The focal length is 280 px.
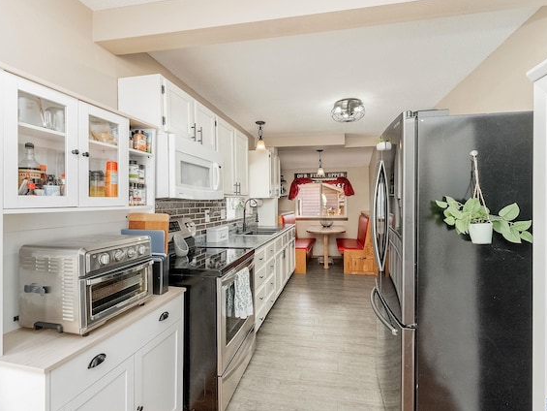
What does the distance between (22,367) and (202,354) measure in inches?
39.7

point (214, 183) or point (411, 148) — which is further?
point (214, 183)

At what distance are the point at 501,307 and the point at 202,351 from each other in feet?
5.56

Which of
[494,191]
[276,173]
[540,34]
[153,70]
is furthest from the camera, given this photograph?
[276,173]

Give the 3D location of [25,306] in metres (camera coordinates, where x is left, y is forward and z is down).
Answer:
(1.06, 1.22, 0.43)

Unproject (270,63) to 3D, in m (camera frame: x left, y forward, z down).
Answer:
(0.02, 2.28, -1.15)

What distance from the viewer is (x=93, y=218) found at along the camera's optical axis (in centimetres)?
166

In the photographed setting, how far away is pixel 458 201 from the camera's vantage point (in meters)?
1.40

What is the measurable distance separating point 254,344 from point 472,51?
9.81ft

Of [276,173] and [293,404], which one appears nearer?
[293,404]

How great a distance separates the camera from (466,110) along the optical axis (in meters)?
2.51

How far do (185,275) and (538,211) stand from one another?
1.85 m

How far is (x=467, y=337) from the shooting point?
139 cm

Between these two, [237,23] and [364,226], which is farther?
[364,226]

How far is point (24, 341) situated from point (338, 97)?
306 cm

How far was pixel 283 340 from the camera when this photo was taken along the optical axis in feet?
9.11

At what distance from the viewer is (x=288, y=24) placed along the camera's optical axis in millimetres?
1519

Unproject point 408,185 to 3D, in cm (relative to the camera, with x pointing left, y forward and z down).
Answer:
(-70, 145, -10)

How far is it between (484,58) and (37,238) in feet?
10.5

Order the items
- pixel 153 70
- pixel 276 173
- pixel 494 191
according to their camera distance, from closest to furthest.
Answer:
pixel 494 191 → pixel 153 70 → pixel 276 173

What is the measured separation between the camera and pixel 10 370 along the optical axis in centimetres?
100

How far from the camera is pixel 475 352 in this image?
1385mm

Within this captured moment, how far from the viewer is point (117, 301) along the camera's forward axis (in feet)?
4.28
